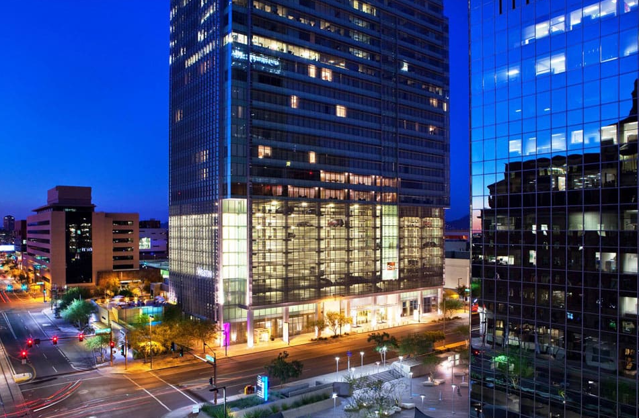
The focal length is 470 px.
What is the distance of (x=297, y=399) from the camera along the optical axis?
177 feet

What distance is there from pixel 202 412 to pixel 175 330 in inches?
1042

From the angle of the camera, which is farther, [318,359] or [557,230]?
[318,359]

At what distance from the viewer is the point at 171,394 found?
5819cm

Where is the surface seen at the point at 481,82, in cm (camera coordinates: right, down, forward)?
(1530, -1194, 4437)

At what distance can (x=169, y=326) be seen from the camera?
251ft

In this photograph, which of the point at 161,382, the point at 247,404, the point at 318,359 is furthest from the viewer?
the point at 318,359

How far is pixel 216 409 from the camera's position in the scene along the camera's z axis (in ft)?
162

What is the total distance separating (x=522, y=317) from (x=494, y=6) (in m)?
28.3

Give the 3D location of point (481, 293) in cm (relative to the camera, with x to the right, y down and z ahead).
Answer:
(1508, 787, 4380)

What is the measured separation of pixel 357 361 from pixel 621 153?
51.0m

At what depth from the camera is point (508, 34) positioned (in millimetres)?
42362

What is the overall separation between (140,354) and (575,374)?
61.9 m

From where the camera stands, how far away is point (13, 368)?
6913cm

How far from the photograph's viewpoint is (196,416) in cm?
4948

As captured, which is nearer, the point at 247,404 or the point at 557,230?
the point at 557,230

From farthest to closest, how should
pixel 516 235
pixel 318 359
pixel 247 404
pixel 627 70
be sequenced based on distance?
1. pixel 318 359
2. pixel 247 404
3. pixel 516 235
4. pixel 627 70

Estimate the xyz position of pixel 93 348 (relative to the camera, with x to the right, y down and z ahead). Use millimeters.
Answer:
(-35322, 21855, 73513)

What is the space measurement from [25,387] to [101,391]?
427 inches

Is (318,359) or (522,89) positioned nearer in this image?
(522,89)

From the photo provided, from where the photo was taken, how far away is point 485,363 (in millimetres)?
42335

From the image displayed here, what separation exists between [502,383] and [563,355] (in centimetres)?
593

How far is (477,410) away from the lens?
140 ft
